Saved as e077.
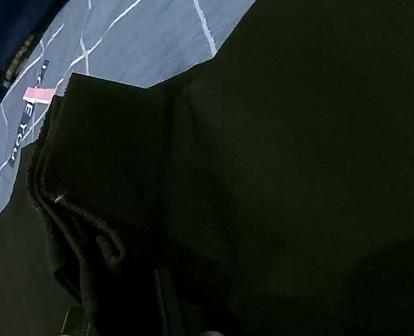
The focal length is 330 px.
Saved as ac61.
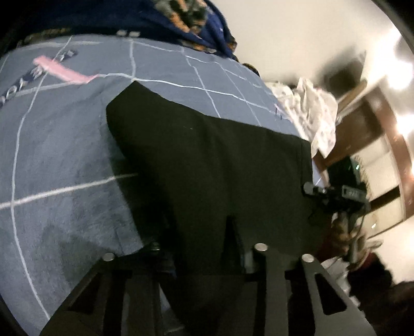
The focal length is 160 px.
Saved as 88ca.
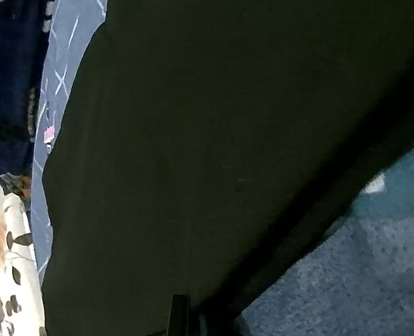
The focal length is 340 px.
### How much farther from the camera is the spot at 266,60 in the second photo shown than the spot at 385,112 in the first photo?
559 millimetres.

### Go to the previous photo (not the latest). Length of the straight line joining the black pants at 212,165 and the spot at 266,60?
857 millimetres.

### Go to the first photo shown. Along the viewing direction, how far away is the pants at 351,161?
101 millimetres.

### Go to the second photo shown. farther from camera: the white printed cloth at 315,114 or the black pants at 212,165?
The white printed cloth.

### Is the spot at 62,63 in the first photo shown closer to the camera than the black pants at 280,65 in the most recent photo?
No.

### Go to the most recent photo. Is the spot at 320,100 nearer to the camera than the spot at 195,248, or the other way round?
The spot at 320,100.

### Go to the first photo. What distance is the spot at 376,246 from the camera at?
90 millimetres.

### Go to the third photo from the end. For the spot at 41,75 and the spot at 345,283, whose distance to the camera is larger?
The spot at 41,75.

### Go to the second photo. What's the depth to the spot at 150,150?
101 millimetres.

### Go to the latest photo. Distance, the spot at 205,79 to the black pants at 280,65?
33 millimetres.

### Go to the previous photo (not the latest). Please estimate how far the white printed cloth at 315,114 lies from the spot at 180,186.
1085 millimetres.

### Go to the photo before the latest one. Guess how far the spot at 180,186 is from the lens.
105 millimetres.

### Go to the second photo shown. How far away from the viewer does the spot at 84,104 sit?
108 millimetres.

